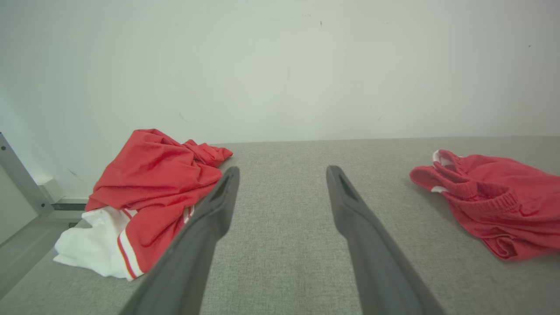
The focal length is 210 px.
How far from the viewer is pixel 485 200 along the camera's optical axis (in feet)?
0.695

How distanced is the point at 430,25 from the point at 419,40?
0.040 metres

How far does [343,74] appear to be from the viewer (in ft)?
1.858

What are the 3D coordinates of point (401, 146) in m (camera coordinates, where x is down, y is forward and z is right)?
(-0.043, 0.421, 0.247)

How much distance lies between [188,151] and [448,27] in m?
0.685

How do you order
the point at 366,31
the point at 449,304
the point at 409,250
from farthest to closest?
the point at 366,31 → the point at 409,250 → the point at 449,304

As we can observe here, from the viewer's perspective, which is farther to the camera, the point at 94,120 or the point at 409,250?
the point at 94,120

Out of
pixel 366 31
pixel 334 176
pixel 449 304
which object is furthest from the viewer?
pixel 366 31

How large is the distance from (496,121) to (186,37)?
929 millimetres

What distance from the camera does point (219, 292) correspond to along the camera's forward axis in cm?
19.5

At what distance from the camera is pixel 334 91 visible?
588mm

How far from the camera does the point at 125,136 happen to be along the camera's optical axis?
656 mm

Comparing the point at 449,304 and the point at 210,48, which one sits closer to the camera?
the point at 449,304

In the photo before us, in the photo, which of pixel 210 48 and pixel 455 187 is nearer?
pixel 455 187

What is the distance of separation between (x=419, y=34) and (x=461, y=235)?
1.748 feet

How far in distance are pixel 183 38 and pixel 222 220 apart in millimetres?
618

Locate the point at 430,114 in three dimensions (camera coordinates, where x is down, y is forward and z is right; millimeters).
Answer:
(-156, 610, 447)

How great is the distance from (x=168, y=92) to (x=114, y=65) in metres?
0.159

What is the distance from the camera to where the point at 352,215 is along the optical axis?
3.15 inches

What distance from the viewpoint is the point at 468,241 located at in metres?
0.218

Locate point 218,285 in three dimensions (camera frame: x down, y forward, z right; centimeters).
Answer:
(11.4, 20.0, -5.9)

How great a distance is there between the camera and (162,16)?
1.676 ft

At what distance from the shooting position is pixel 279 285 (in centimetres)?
19.6
